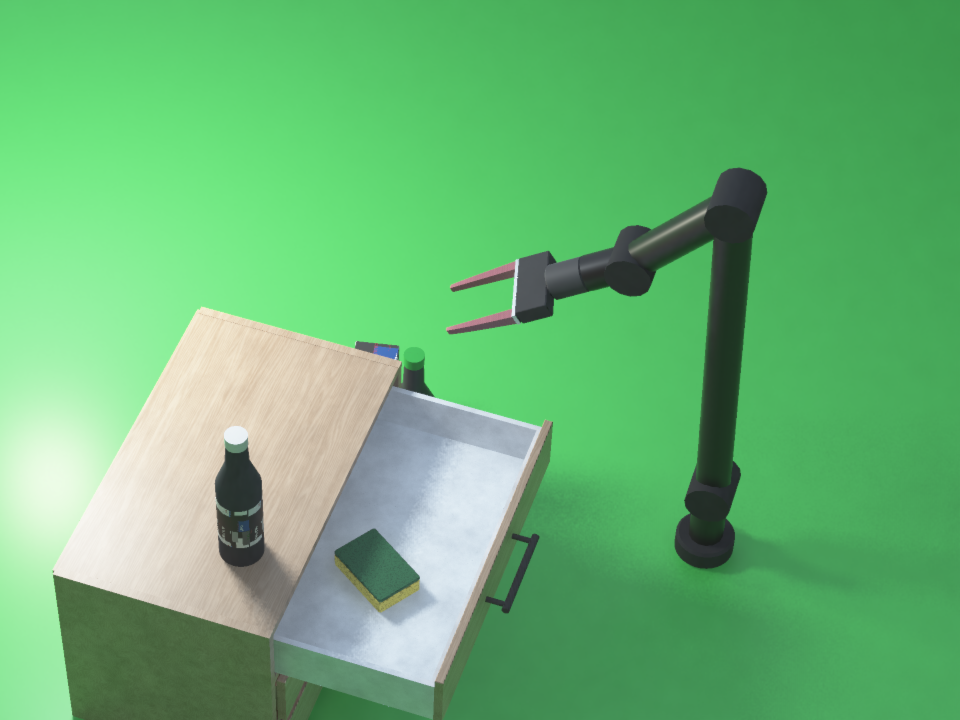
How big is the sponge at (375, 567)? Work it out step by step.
Real size ≈ 10.9 cm
Edge pixels: (351, 541), (403, 598)
Size in the image = √((403 − 351)² + (598 − 541)²) = 77 px
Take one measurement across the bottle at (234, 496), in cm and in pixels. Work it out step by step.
Real size ≈ 5.9 cm
Edge pixels: (215, 497), (262, 495)
Size in the image = √((262 − 215)² + (497 − 495)²) = 47 px
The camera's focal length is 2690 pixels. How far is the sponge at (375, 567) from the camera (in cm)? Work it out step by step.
Distance from the camera = focal length × real size ÷ size in the image = 2690 × 10.9 ÷ 77 = 380.8 cm
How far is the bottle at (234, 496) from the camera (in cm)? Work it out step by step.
Distance from the camera = focal length × real size ÷ size in the image = 2690 × 5.9 ÷ 47 = 337.7 cm
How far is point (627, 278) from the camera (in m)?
3.629
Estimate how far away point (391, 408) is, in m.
3.790
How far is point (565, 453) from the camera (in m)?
4.077
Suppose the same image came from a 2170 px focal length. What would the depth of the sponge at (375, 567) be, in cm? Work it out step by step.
Distance from the camera = focal length × real size ÷ size in the image = 2170 × 10.9 ÷ 77 = 307.2 cm
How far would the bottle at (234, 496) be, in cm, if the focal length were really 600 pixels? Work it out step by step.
Distance from the camera = focal length × real size ÷ size in the image = 600 × 5.9 ÷ 47 = 75.3 cm
